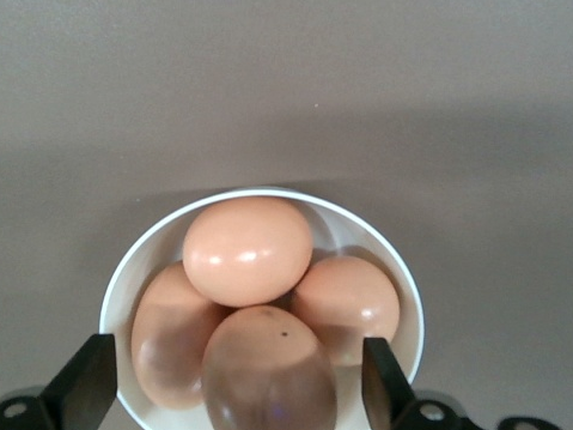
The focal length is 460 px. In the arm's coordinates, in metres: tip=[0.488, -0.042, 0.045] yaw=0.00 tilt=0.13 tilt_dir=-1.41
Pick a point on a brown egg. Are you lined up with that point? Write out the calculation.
Brown egg: at (268, 374)
Spot straight below the gripper: (242, 350)
Error right in the image ≈ 0.009 m
Error up in the image ≈ 0.007 m, after correcting for the viewing angle (in raw pixels, the point is below the landing spot)
Image right, in the arm's axes = (cos(yaw), sin(yaw)) = (cos(0.00), sin(0.00)) = (1.000, 0.000)
Image up, in the arm's axes = (-sin(yaw), cos(yaw)) = (0.000, 1.000)
Move = error right × image right + error up × image up = 0.009 × (1.000, 0.000) + 0.007 × (0.000, 1.000) = (0.009, 0.007) m
New position = tip + move = (0.488, -0.042) + (0.009, 0.007) = (0.497, -0.035) m
Distance to move = √(0.009² + 0.007²) = 0.011 m
Lined up (within 0.02 m)? 0.011 < 0.02, so yes
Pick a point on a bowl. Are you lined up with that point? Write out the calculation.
Bowl: at (340, 232)
Spot straight below the gripper: (242, 350)
Error right in the image ≈ 0.040 m
Error up in the image ≈ 0.030 m
Image right, in the arm's axes = (cos(yaw), sin(yaw)) = (cos(0.00), sin(0.00)) = (1.000, 0.000)
Image up, in the arm's axes = (-sin(yaw), cos(yaw)) = (0.000, 1.000)
Move = error right × image right + error up × image up = 0.040 × (1.000, 0.000) + 0.030 × (0.000, 1.000) = (0.040, 0.030) m
New position = tip + move = (0.488, -0.042) + (0.040, 0.030) = (0.528, -0.012) m
Distance to move = √(0.040² + 0.030²) = 0.050 m
Lined up (within 0.02 m)? 0.050 ≥ 0.02, so no
